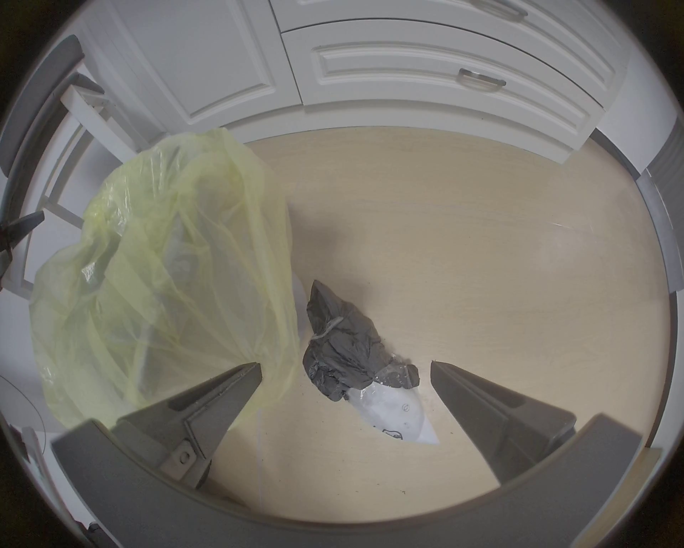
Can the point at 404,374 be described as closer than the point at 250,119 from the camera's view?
Yes

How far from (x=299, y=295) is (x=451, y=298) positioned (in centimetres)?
23.9

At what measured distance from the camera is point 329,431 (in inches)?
8.83

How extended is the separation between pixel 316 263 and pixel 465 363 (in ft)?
0.926

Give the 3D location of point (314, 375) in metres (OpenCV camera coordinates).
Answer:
(-0.026, 0.096, 0.162)

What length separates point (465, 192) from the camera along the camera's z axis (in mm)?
307

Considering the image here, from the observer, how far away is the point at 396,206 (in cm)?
31.6

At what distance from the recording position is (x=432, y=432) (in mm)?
146

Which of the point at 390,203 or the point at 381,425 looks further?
the point at 390,203

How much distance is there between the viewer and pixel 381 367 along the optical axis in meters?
0.185

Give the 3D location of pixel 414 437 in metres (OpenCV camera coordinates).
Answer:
(0.076, 0.171, 0.146)

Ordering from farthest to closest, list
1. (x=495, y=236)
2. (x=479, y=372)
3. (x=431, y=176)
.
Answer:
(x=431, y=176)
(x=495, y=236)
(x=479, y=372)

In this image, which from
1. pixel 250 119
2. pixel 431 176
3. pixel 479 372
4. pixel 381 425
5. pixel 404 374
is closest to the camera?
pixel 381 425

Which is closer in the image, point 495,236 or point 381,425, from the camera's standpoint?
point 381,425

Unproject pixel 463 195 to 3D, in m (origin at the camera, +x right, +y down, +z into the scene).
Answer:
(0.239, -0.154, 0.306)

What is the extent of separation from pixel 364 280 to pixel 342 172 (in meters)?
0.236

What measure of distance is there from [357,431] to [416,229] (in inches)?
13.14

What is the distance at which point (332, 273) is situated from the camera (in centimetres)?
29.7

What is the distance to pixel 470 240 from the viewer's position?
0.278 metres

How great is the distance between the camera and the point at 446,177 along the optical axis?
32.2 centimetres

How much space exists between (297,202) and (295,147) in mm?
190

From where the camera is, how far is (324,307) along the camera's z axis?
20.0 cm

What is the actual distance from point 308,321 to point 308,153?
1.254 ft
